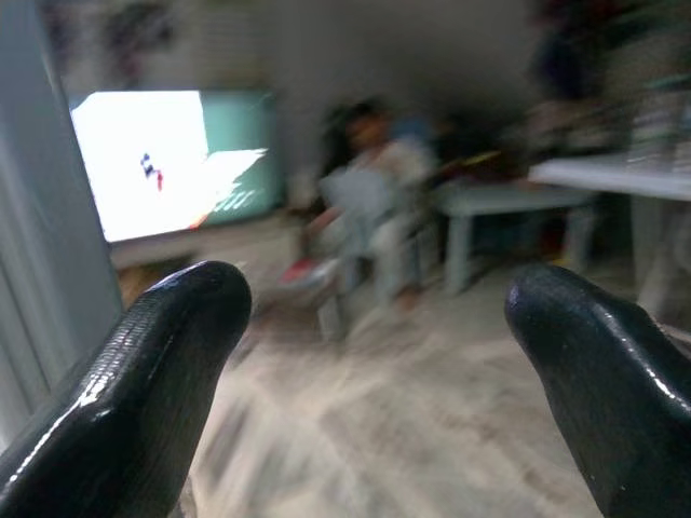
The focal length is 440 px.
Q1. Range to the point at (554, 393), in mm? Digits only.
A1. 98

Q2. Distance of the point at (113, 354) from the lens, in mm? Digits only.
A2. 65

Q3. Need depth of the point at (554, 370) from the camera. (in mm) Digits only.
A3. 94

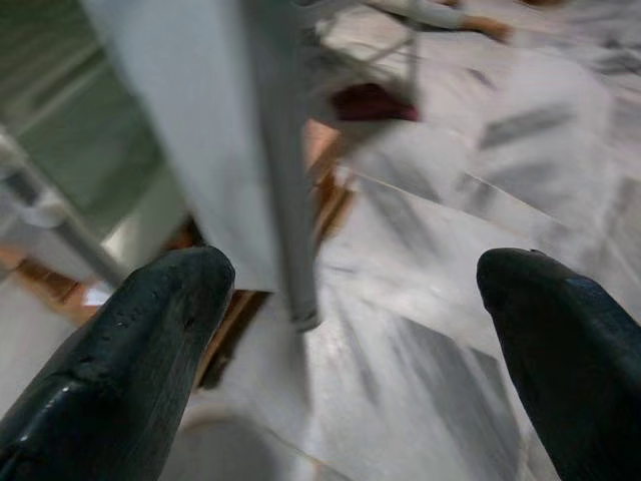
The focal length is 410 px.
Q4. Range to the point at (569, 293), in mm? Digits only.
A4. 69

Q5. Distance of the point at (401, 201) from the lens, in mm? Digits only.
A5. 978

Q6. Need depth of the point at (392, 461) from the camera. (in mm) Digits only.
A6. 701

